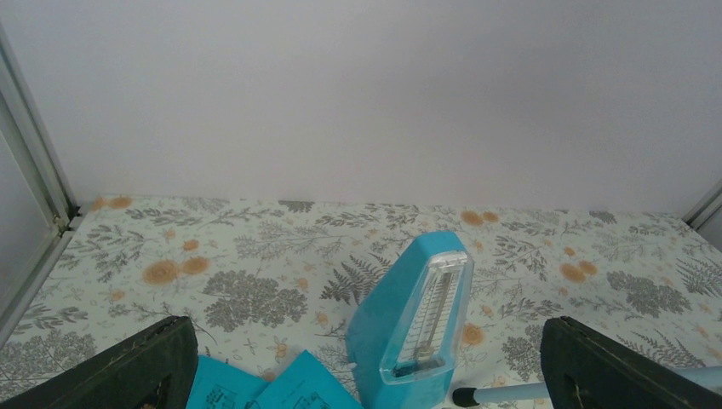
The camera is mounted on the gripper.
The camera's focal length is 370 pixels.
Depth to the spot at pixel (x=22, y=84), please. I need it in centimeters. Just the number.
43.5
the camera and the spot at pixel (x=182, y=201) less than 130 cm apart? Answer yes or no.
Yes.
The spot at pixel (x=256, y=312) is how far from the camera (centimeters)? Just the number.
44.4
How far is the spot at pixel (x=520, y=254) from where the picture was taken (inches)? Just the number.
23.8
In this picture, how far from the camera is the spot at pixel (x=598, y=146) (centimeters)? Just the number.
64.0
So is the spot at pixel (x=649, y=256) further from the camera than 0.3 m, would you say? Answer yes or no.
Yes.
